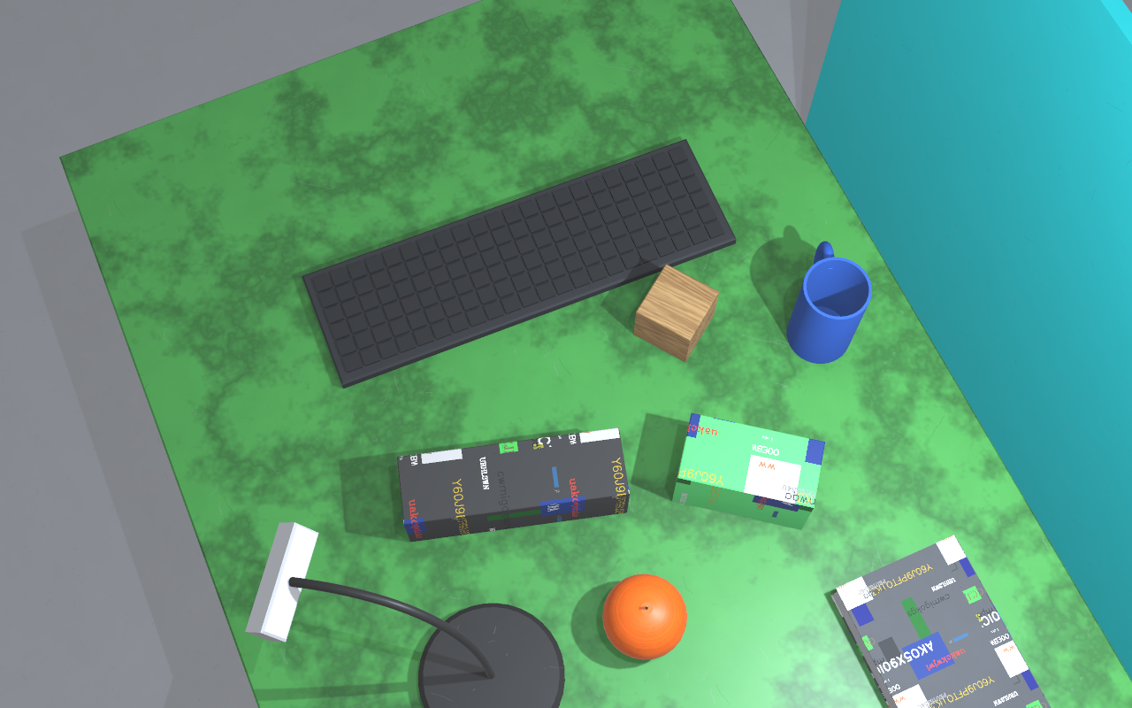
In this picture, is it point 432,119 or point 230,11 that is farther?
point 230,11

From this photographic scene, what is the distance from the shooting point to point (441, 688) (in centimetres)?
133.2

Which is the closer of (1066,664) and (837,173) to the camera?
(1066,664)

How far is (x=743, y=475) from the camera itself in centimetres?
134.6

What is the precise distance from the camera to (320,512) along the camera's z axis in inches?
55.67

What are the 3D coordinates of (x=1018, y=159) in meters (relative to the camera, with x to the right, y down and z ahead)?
(0.540, -0.232, 1.729)

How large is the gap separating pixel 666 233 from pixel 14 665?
1202 millimetres

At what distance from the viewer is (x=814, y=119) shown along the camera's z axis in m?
2.276

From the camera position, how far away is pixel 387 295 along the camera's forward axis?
1483 millimetres

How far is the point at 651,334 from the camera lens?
4.788 ft

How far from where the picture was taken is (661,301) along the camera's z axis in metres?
1.433

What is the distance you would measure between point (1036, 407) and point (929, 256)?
271 mm

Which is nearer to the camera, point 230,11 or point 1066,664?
point 1066,664

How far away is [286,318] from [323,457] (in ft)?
0.519

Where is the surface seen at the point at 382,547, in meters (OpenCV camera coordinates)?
(-0.177, 0.187, 1.401)

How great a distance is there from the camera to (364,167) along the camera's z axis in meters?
1.558

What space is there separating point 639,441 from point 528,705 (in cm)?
28.3

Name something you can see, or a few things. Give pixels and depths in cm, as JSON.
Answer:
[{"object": "mug", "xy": [833, 297], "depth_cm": 146.7}, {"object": "keyboard", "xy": [516, 262], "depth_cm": 149.7}]
